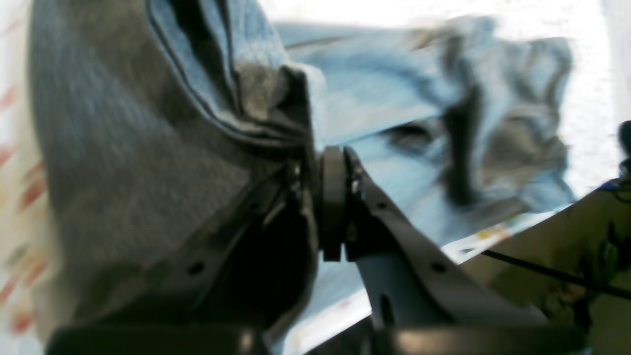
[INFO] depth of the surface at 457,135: 246 millimetres
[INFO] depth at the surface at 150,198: 134 millimetres
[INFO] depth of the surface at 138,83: 133 millimetres
